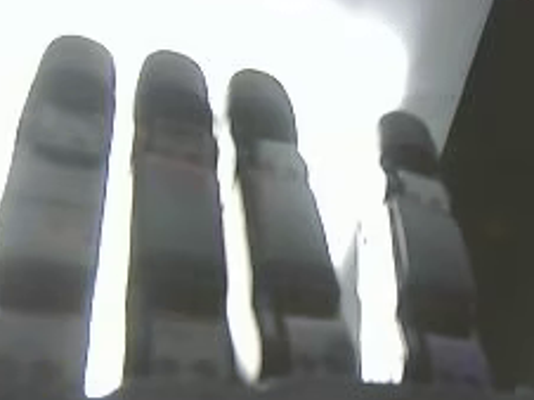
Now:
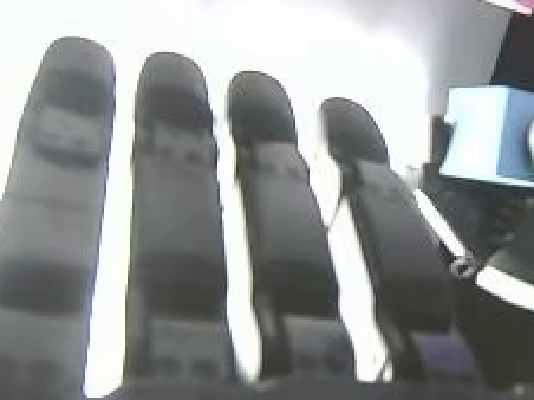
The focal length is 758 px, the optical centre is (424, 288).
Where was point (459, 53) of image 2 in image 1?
[441, 31]
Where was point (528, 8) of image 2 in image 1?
out of view
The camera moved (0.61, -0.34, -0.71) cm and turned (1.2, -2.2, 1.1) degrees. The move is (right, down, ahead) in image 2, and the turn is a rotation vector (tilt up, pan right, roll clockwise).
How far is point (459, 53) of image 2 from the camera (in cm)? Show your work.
In image 1: (441, 31)
Lens distortion: small
Without the rotation = (441, 31) rotated by (-1.2, 2.2, -1.1) degrees = (465, 48)
Shift in x = 465 - 459 = 6 px, too small to triangulate
Depth ≈ 69.9 cm
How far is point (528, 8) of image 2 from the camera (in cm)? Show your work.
In image 1: out of view, so can't triangulate
Depth ≈ 47.2 cm
